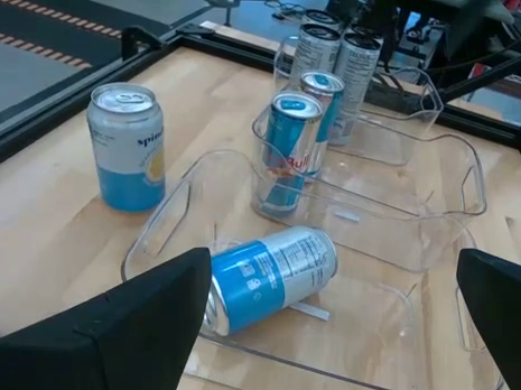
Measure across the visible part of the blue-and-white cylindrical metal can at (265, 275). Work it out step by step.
Actual span ≈ 6.2 cm
Edges: (252, 241), (279, 310)
Apparent span = √((279 - 252)² + (310 - 241)²) = 74 px
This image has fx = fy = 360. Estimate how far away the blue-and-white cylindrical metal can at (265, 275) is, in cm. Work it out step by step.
Distance from the camera = focal length × actual span / apparent span = 360 × 6.2 / 74 = 30.2 cm
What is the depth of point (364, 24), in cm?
60.3
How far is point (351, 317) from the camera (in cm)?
35.8
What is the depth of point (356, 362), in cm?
32.5
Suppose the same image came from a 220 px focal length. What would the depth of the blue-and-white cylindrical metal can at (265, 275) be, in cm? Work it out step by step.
Distance from the camera = focal length × actual span / apparent span = 220 × 6.2 / 74 = 18.4 cm
